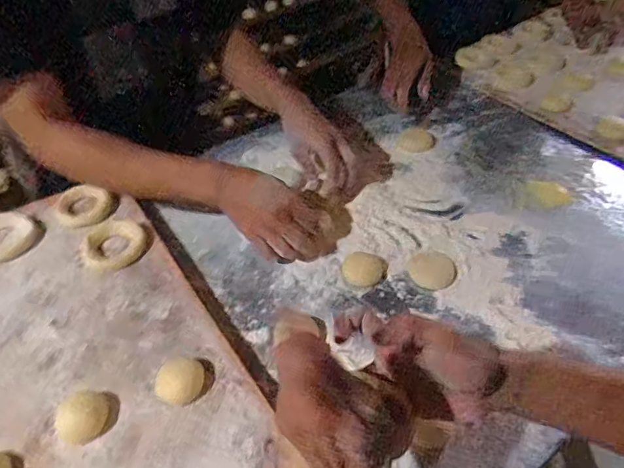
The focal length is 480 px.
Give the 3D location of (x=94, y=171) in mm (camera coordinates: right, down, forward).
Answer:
(-289, -83, 635)

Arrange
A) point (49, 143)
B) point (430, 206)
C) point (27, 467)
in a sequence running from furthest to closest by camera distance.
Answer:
point (430, 206)
point (49, 143)
point (27, 467)

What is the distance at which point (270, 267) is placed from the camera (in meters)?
0.629

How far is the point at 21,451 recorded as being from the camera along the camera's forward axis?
45.0 centimetres

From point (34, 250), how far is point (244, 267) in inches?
10.59

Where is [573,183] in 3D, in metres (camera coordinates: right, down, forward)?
(0.396, -0.077, 0.722)

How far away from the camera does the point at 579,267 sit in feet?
2.004

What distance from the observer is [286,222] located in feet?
2.003

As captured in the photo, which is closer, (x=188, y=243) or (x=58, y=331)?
(x=58, y=331)

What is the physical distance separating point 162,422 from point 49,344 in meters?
0.166

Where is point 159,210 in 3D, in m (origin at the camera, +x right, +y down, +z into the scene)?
(-0.222, -0.035, 0.696)

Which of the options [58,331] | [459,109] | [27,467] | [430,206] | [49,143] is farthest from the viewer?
[459,109]

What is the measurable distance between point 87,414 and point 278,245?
275mm

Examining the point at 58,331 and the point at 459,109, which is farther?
the point at 459,109

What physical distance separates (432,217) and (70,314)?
48.6 cm

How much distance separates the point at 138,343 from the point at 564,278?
51.5 centimetres

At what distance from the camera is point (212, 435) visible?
0.458 meters

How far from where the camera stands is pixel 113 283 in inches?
22.81

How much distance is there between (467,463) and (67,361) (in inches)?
16.59

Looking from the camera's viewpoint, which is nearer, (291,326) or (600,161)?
(291,326)

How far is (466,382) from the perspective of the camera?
34.8cm

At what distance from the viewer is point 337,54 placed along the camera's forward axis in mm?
796

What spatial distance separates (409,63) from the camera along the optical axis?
87.1 cm
